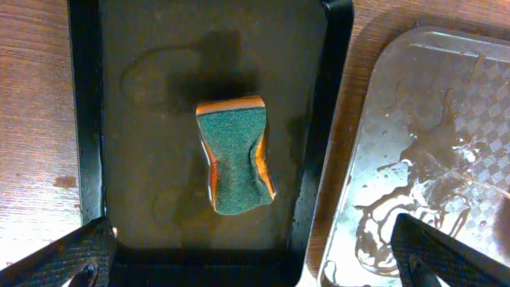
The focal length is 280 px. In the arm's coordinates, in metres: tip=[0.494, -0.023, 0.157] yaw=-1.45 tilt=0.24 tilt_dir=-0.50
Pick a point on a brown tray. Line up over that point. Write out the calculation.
Brown tray: at (428, 130)
Spot straight below the gripper: (231, 130)
Offset right in the image ≈ 0.200 m
Offset up in the image ≈ -0.014 m
Image right, in the arm's axes = (cos(yaw), sin(yaw)) = (cos(-1.45), sin(-1.45)) = (0.121, -0.993)
Image up, in the arm's axes = (-sin(yaw), cos(yaw)) = (0.993, 0.121)
Move = offset right * image right + offset up * image up = 0.200 * (0.121, -0.993) + (-0.014) * (0.993, 0.121) = (0.010, -0.200) m
Target = tip + move = (0.494, -0.023) + (0.010, -0.200) = (0.504, -0.223) m
Distance to move = sqrt(0.010^2 + (-0.200)^2) = 0.200 m
Lined up before moving (within 0.02 m)? 0.200 >= 0.02, so no
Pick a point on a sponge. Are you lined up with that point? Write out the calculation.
Sponge: at (235, 156)
Spot straight below the gripper: (231, 130)
Offset right in the image ≈ 0.003 m
Offset up in the image ≈ -0.023 m
Image right, in the arm's axes = (cos(yaw), sin(yaw)) = (cos(-1.45), sin(-1.45)) = (0.121, -0.993)
Image up, in the arm's axes = (-sin(yaw), cos(yaw)) = (0.993, 0.121)
Move = offset right * image right + offset up * image up = 0.003 * (0.121, -0.993) + (-0.023) * (0.993, 0.121) = (-0.022, -0.006) m
Target = tip + move = (0.494, -0.023) + (-0.022, -0.006) = (0.472, -0.029) m
Distance to move = sqrt((-0.022)^2 + (-0.006)^2) = 0.023 m
Lined up (within 0.02 m)? 0.023 >= 0.02, so no
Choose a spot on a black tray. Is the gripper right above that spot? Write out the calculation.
Black tray: at (82, 104)
Spot straight below the gripper: (231, 130)
Offset right in the image ≈ -0.108 m
Offset up in the image ≈ 0.021 m
Image right, in the arm's axes = (cos(yaw), sin(yaw)) = (cos(-1.45), sin(-1.45)) = (0.121, -0.993)
Image up, in the arm's axes = (-sin(yaw), cos(yaw)) = (0.993, 0.121)
Move = offset right * image right + offset up * image up = -0.108 * (0.121, -0.993) + 0.021 * (0.993, 0.121) = (0.008, 0.110) m
Target = tip + move = (0.494, -0.023) + (0.008, 0.110) = (0.502, 0.087) m
Distance to move = sqrt(0.008^2 + 0.110^2) = 0.110 m
Lined up (within 0.02 m)? 0.110 >= 0.02, so no
